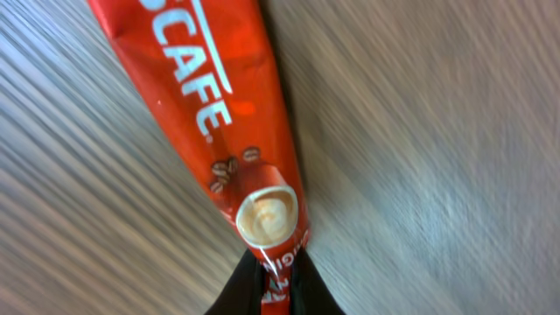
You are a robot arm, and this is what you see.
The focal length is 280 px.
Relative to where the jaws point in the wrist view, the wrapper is 7 cm up.
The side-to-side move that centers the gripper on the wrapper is 2 cm left.
